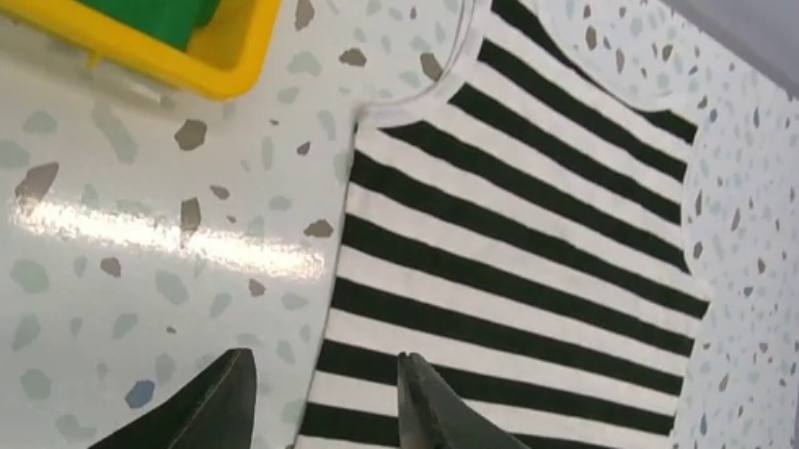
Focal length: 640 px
Suppose the arm on whichever side of the frame is closer handles the yellow tray @ (220, 64). Is that the right-side arm?

No.

For a narrow frame that holds only half the photo, left or right, which half should go in so the part of the yellow tray @ (220, 64) is included?

Left.

